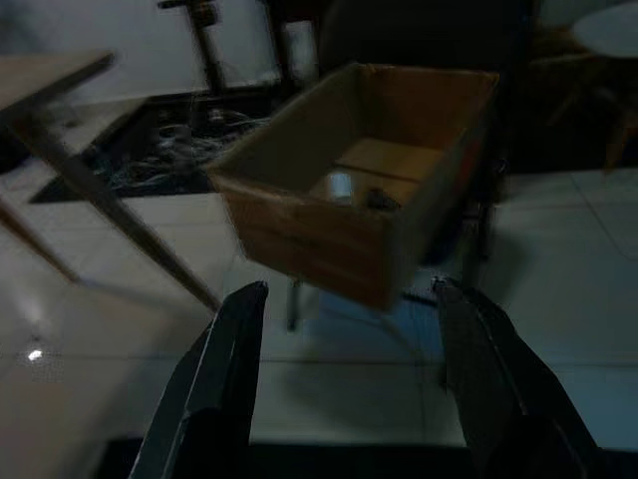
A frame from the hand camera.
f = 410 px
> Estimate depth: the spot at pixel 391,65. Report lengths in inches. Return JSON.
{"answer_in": 32.0}
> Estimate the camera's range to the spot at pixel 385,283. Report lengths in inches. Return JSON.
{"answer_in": 19.9}
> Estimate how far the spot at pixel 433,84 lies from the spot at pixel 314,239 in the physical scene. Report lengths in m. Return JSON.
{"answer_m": 0.450}
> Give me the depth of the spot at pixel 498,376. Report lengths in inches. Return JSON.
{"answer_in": 2.9}
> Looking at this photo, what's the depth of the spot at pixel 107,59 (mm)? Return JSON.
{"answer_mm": 629}
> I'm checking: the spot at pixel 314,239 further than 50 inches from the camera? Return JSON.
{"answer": false}
